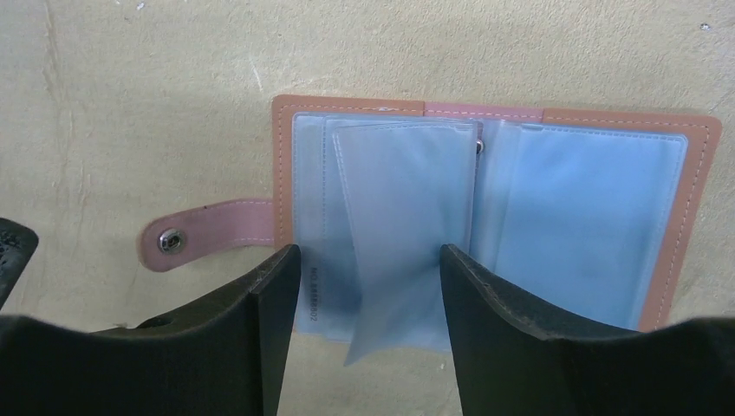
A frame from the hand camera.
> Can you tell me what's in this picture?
Two black gripper fingers reach over an open pinkish-brown holder with clear plastic sleeves and a snap strap, lying on a pale, worn surface.
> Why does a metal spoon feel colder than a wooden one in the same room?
Metal conducts heat away from your hand faster than wood does.
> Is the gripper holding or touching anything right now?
The gripper's two dark fingers are over an open wallet-like holder, but it's hard to tell whether they are touching its clear sleeve.
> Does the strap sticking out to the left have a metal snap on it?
Yes, a round metal one.
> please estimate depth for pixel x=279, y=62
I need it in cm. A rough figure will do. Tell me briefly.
That's 15cm.
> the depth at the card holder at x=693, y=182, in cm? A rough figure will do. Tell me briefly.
Close to 14cm.
